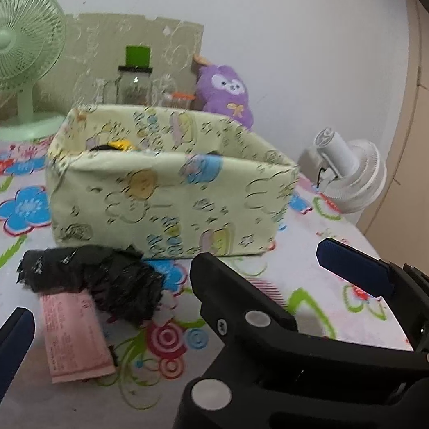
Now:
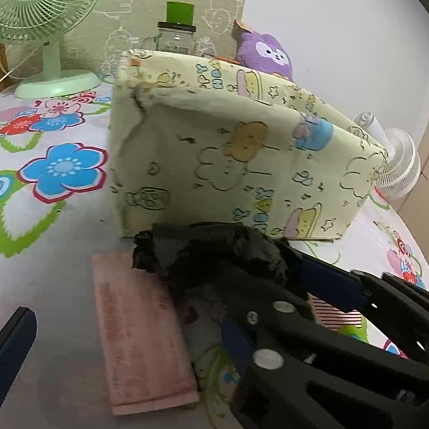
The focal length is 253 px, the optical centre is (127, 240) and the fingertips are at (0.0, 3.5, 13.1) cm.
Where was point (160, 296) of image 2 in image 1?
[84, 299]
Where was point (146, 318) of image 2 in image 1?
[73, 315]
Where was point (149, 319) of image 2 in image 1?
[76, 315]
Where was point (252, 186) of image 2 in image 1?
[157, 217]
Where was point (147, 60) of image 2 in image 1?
[91, 115]
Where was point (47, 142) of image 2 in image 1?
[17, 185]
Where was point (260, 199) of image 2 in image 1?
[168, 226]
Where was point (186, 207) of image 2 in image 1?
[106, 236]
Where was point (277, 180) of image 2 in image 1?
[179, 210]
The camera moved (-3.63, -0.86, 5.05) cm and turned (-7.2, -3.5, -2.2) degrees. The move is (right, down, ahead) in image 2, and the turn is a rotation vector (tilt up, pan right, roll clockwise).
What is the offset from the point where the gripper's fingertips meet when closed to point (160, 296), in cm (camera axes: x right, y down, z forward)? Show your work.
In image 1: (84, 299)
Lens distortion: small
Corrected for the turn = (84, 299) rotated by (7.2, 3.5, 2.2) degrees = (99, 265)
Disparity in x = 99 - 160 = -61 px
Pixels from centre = 99 - 127 = -28 px
Depth = (focal length × move right - pixels from centre × move ahead) / disparity = (253 × (-3.63) - (-28) × 5.05) / (-61) = (-918.39 - (-141.4)) / (-61) = -776.99 / (-61) = 12.7 cm
Right of the camera = (x - centre x) × depth / focal length = (160 - 127) × 12.7 / 253 = 1.7 cm
Down from the camera = (y - centre y) × depth / focal length = (296 - 240) × 12.7 / 253 = 2.8 cm
From the fingertips = (right, down, depth) - fingertips = (1.7, 2.8, 12.7) - (0.0, 3.5, 13.1) = (1.7, -0.7, -0.4) cm
Between the fingers? yes
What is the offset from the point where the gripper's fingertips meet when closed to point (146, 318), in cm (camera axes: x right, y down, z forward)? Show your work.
In image 1: (73, 315)
Lens distortion: small
Corrected for the turn = (73, 315) rotated by (7.2, 3.5, 2.2) degrees = (88, 279)
Disparity in x = 88 - 146 = -58 px
Pixels from centre = 88 - 127 = -39 px
Depth = (focal length × move right - pixels from centre × move ahead) / disparity = (253 × (-3.63) - (-39) × 5.05) / (-58) = (-918.39 - (-196.95)) / (-58) = -721.44 / (-58) = 12.4 cm
Right of the camera ≈ 0.9 cm
Down from the camera ≈ 4.0 cm
From the fingertips = (right, down, depth) - fingertips = (0.9, 4.0, 12.4) - (0.0, 3.5, 13.1) = (0.9, 0.5, -0.7) cm
Between the fingers? yes
